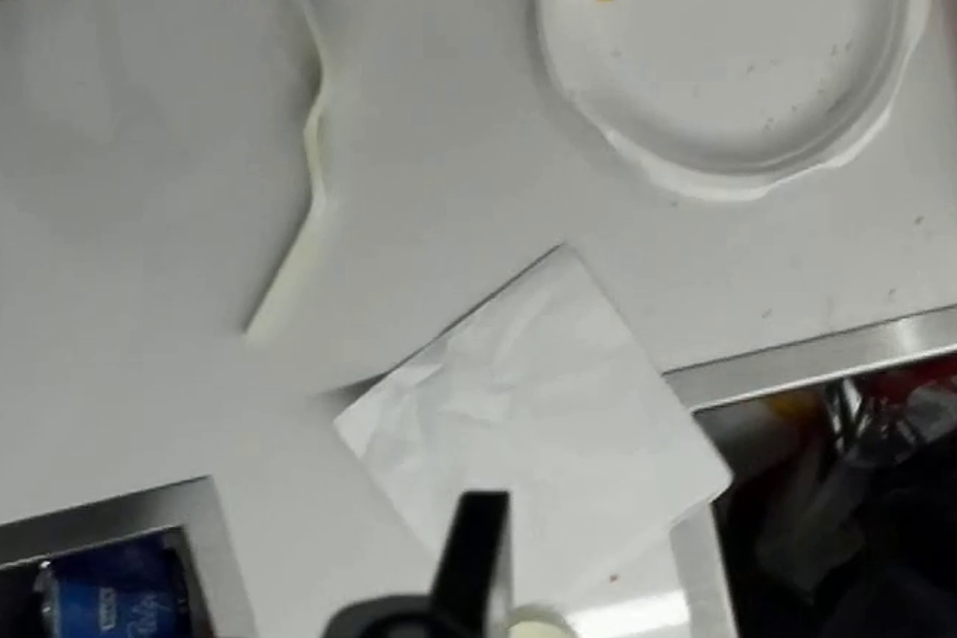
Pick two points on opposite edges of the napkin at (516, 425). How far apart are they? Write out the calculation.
True span ≈ 13.1 cm
Endpoints: (447, 332), (634, 584)
Apparent span = √((634 − 447)² + (584 − 332)²) = 314 px
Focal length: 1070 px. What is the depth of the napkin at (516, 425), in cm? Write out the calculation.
Distance = focal length × true span ÷ apparent span = 1070 × 13.1 ÷ 314 = 44.6 cm
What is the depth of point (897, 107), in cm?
42.3
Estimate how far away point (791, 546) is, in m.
0.792
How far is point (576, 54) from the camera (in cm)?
41.2
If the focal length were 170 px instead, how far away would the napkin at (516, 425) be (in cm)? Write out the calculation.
Distance = focal length × true span ÷ apparent span = 170 × 13.1 ÷ 314 = 7.1 cm
